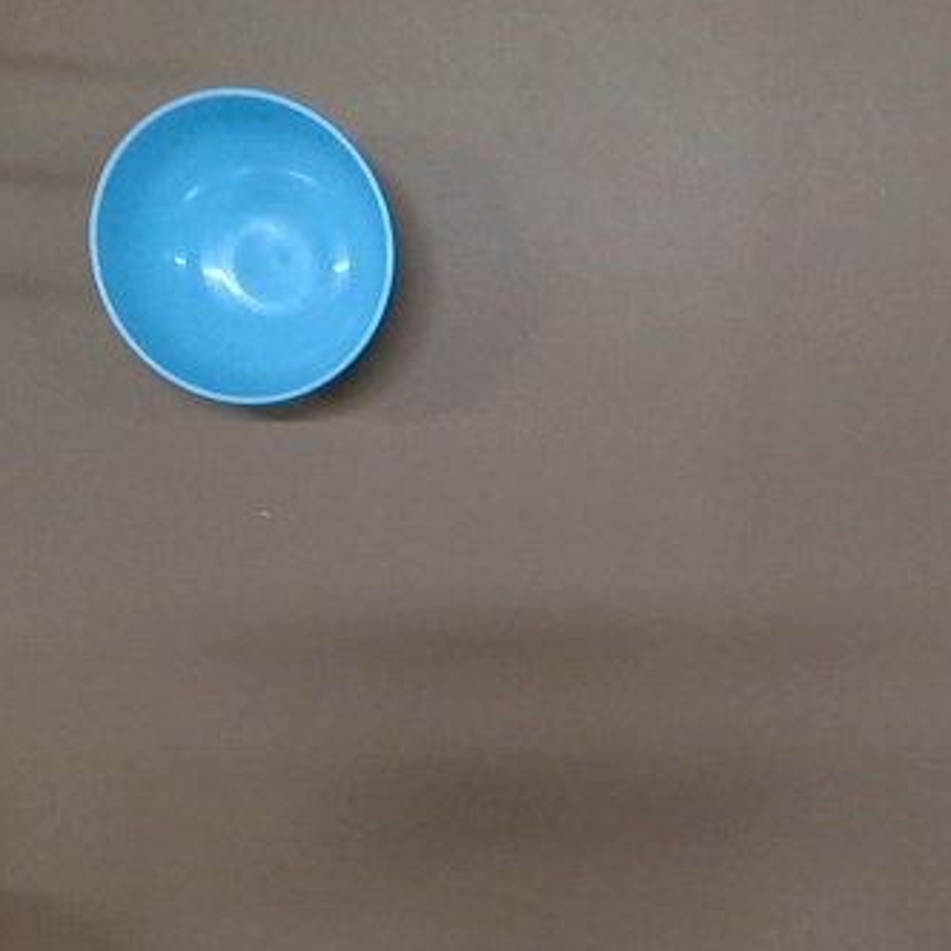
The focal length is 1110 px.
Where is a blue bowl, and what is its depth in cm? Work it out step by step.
Location: (239, 219)
Endpoints: (242, 90), (242, 402)
Span in pixels = 402 - 90 = 312 px
Physical span ≈ 13.8 cm
Distance from the camera = focal length · physical span / span in pixels = 1110 · 13.8 / 312 = 49.1 cm
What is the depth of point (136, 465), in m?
0.563
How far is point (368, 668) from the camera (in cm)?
58.6
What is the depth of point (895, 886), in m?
0.613
